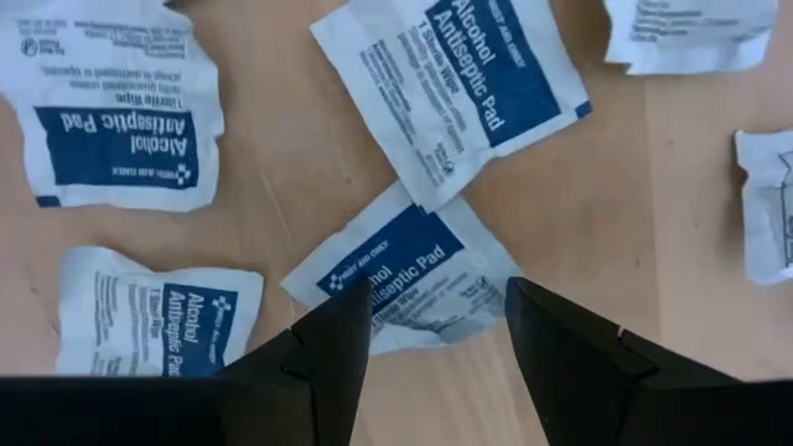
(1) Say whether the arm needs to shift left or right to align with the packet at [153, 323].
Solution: left
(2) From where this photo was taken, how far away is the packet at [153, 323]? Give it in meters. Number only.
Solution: 0.108
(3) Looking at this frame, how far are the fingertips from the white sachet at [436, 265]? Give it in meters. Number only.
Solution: 0.008
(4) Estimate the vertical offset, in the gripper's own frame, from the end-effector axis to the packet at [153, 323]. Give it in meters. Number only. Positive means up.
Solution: -0.007
